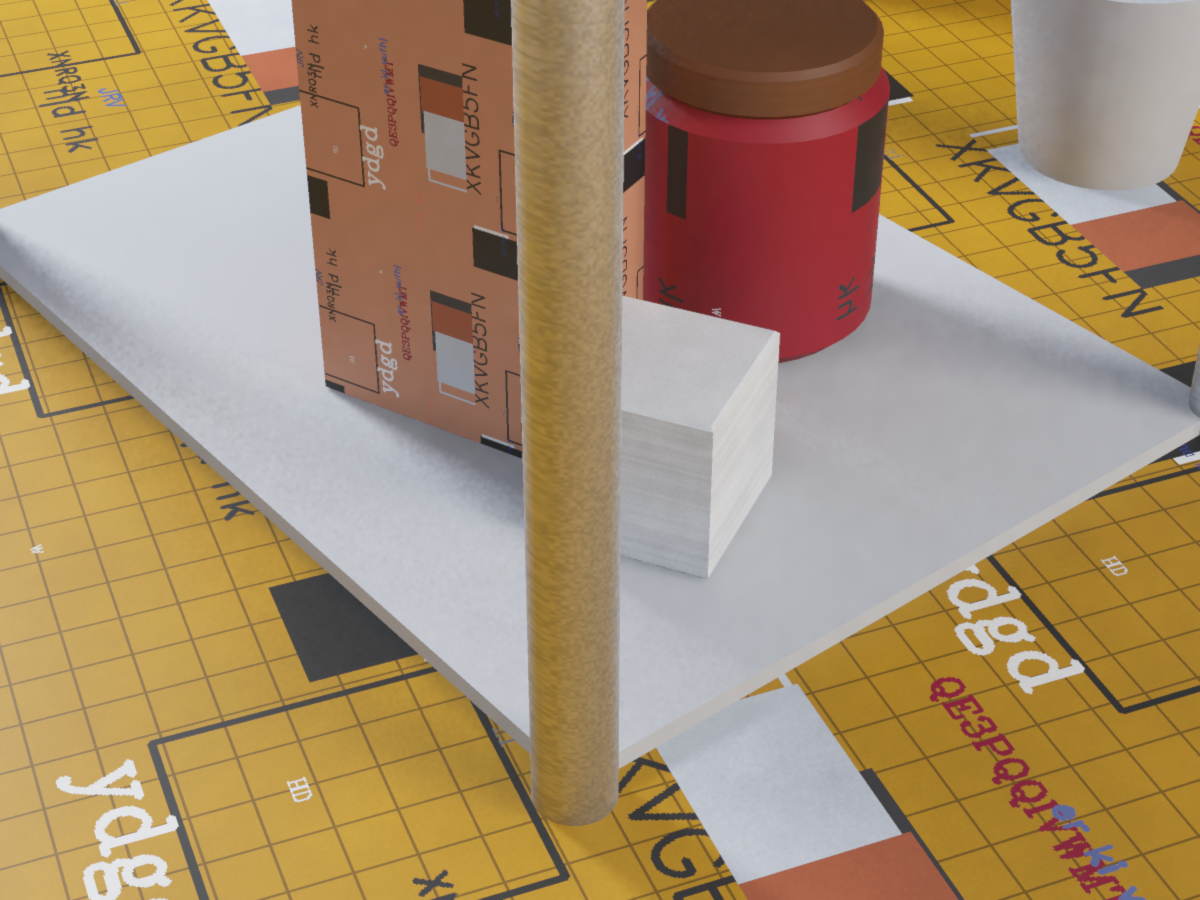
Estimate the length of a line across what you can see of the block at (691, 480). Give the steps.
True span: about 7.2 cm
Opposite edges: (686, 573), (701, 314)
Span in pixels = sqrt((701 - 686)^2 + (573 - 314)^2) = 259 px
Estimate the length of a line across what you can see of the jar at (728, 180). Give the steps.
True span: about 7.2 cm
Opposite edges: (645, 179), (881, 182)
Span in pixels = sqrt((881 - 645)^2 + (182 - 179)^2) = 236 px
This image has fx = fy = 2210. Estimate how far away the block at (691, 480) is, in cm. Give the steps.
Depth = focal length * true span / span in pixels = 2210 * 7.2 / 259 = 61.4 cm
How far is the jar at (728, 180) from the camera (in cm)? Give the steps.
Depth = focal length * true span / span in pixels = 2210 * 7.2 / 236 = 67.4 cm
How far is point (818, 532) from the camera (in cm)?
61.9
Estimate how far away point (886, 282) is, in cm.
72.6
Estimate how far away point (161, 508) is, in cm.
63.7
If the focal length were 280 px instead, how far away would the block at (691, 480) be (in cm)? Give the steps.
Depth = focal length * true span / span in pixels = 280 * 7.2 / 259 = 7.8 cm
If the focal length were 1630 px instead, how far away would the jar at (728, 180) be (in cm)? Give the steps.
Depth = focal length * true span / span in pixels = 1630 * 7.2 / 236 = 49.7 cm
